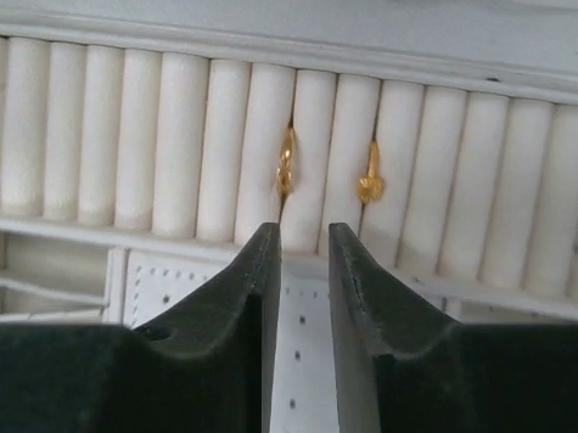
1. Report the distance the tiny gold-coloured stud located at [372, 183] lies ahead of the fingertips along the gripper's heading.
20 mm
2. is the tiny gold-coloured stud located at [372, 183] on the gripper's right side
A: No
B: Yes
B
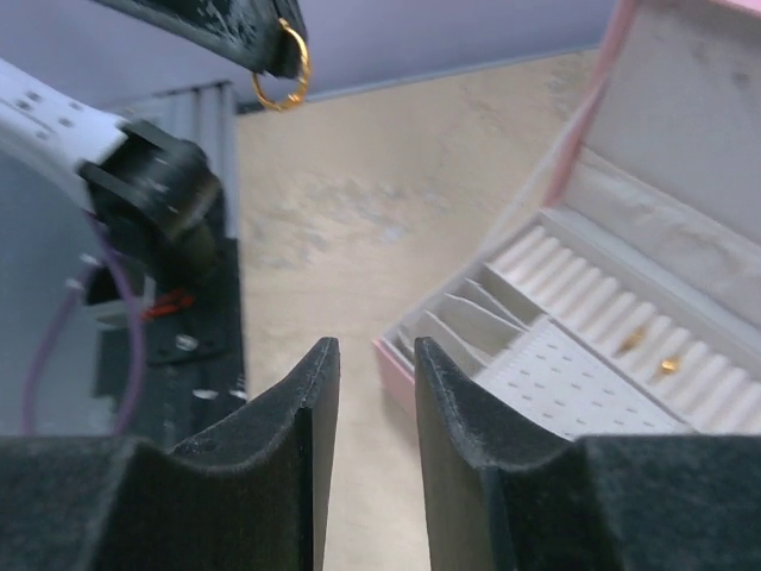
3. Report the distance the pink jewelry box located at [664, 312] lies ahead of the fingertips along the gripper's heading.
A: 130 mm
B: 269 mm
C: 556 mm
D: 63 mm
A
4. is the pink jewelry box located at [664, 312] on the gripper's right side
A: No
B: Yes
B
